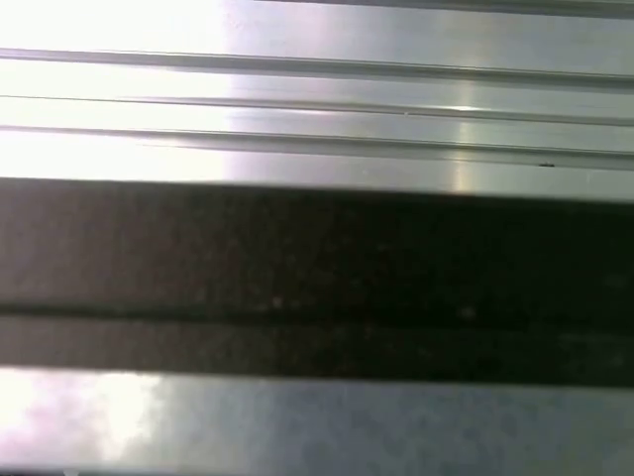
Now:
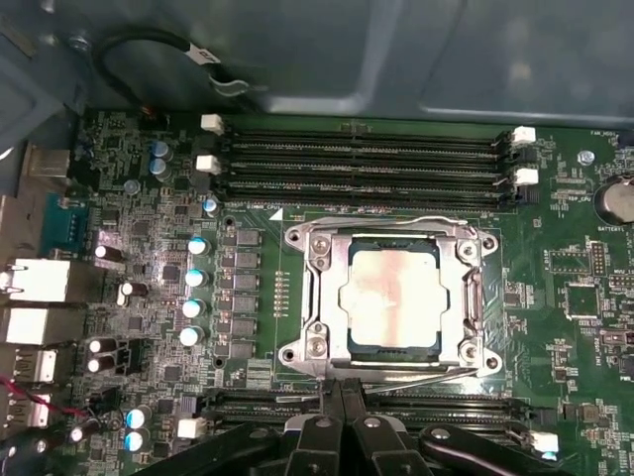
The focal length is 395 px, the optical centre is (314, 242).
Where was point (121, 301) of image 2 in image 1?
out of view
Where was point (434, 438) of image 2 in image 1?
on the gripper
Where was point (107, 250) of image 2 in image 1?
out of view
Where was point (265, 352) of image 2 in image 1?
out of view
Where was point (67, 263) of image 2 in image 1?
out of view
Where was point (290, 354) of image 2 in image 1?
out of view
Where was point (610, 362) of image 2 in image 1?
out of view
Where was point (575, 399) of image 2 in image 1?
out of view
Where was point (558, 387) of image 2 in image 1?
out of view
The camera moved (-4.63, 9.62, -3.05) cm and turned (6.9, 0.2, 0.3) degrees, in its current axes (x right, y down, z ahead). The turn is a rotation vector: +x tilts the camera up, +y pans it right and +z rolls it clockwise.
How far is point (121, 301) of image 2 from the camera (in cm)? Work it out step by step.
In image 1: out of view, so can't triangulate
Depth by eye ≈ 18.1 cm
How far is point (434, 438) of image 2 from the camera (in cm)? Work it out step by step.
In image 1: it moves with the camera, so can't triangulate
Depth by eye ≈ 10.5 cm
